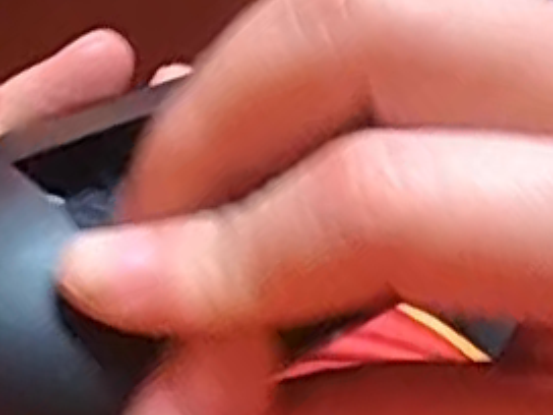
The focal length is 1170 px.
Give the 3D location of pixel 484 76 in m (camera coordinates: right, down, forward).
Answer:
(0.023, -0.015, 0.130)

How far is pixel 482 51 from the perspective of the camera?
12.9cm

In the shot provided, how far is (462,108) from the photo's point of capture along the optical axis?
0.131 meters

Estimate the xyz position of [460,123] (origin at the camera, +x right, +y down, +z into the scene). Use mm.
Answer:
(21, -10, 132)

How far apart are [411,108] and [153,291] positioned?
0.035 m

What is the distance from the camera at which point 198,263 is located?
0.133 m

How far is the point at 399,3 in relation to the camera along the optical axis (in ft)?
0.421

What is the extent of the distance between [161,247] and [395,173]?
0.030 m

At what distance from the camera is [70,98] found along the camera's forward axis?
0.173 metres

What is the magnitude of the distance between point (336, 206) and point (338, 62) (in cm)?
1.8

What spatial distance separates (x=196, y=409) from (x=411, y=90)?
0.044 metres

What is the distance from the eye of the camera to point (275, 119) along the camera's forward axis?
0.439 feet

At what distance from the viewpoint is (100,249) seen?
13.7 cm

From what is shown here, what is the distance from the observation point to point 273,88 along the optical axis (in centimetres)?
13.2

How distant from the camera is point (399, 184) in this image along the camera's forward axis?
0.122 metres

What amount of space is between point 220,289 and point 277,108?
21 mm

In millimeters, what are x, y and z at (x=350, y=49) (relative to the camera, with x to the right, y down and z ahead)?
(8, -18, 130)
